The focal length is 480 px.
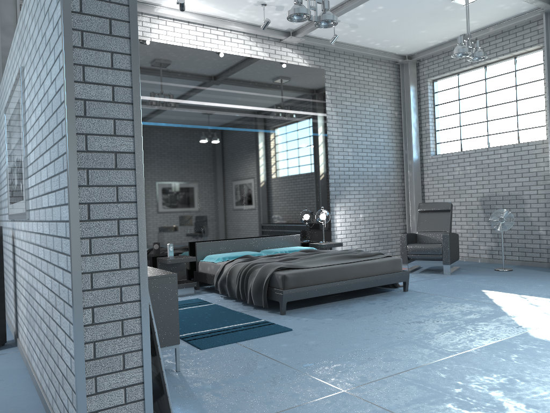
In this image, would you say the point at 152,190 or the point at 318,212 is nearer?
the point at 152,190

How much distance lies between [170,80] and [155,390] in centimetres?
518

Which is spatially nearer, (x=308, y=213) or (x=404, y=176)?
(x=308, y=213)

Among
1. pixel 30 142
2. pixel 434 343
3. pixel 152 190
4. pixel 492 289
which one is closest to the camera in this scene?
pixel 30 142

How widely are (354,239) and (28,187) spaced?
650 centimetres

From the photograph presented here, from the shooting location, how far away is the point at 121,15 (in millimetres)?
2075

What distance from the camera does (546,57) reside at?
7126mm

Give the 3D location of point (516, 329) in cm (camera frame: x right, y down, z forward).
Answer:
(204, 104, 403)

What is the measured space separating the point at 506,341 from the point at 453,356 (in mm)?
621

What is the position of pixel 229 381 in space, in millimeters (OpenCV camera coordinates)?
(-298, 1130, 3089)

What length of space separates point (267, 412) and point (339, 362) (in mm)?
914

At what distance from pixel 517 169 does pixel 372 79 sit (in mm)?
3103

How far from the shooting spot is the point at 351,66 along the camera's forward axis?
8.88 m

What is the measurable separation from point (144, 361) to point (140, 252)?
0.48 m

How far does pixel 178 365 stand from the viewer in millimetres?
3309

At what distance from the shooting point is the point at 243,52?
7.61 meters

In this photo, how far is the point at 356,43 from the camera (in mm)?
8538

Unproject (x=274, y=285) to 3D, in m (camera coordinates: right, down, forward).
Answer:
(-0.01, 0.85, 5.10)

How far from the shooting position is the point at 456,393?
274 cm

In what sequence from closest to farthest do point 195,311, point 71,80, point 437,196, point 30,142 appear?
point 71,80 < point 30,142 < point 195,311 < point 437,196

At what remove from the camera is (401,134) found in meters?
9.58

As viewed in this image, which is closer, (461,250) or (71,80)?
(71,80)

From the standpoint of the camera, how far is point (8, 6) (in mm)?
5621
